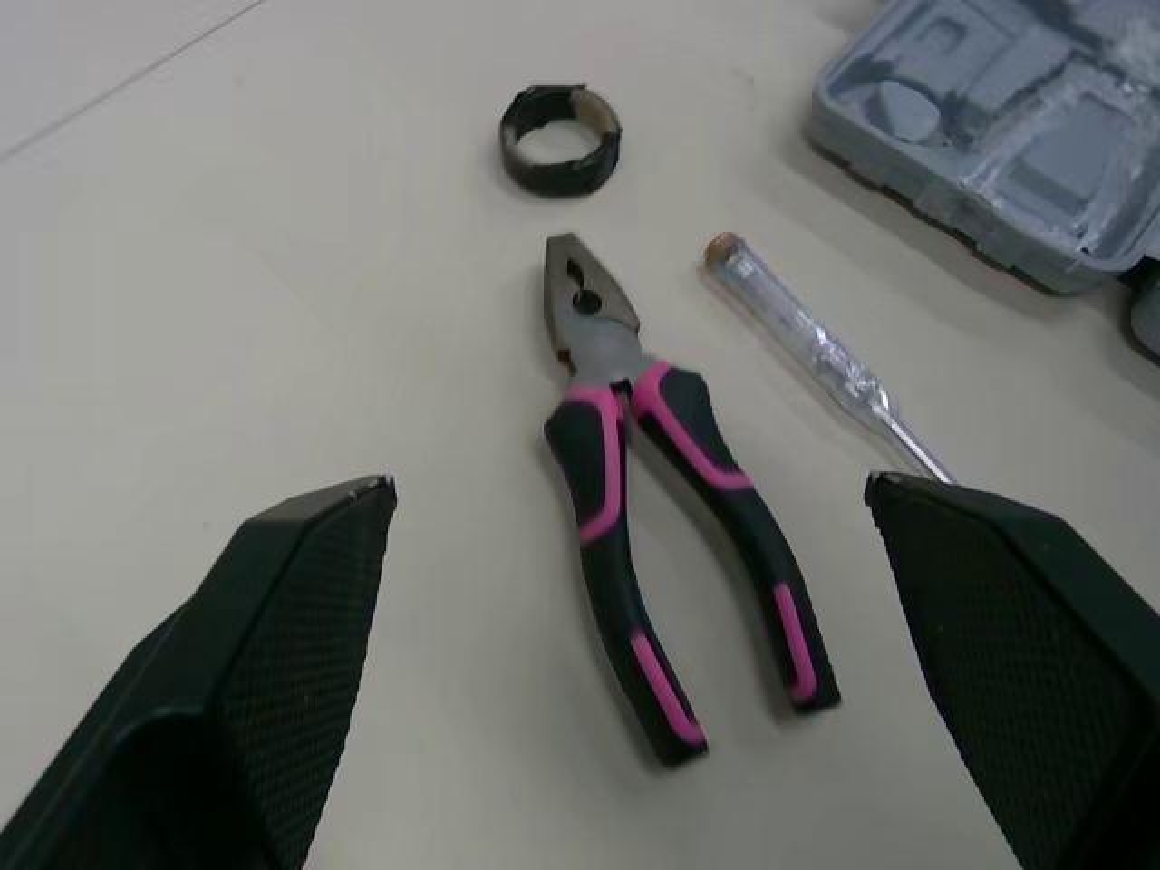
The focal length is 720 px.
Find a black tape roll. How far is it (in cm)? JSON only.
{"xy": [546, 104], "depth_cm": 25.5}
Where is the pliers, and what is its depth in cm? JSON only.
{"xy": [589, 316], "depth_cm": 21.4}
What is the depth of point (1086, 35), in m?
0.26
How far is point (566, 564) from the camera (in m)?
0.19
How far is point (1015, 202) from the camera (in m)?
0.23
